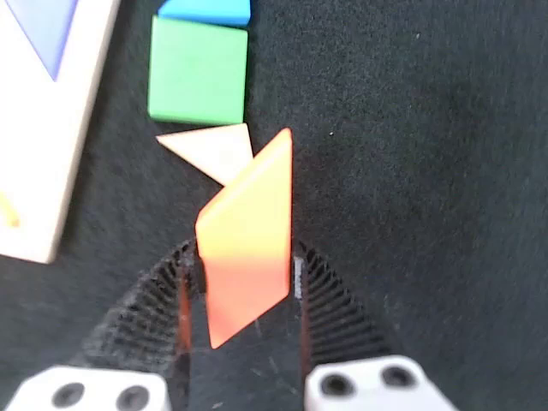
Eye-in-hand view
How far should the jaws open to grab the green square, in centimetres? 3.6
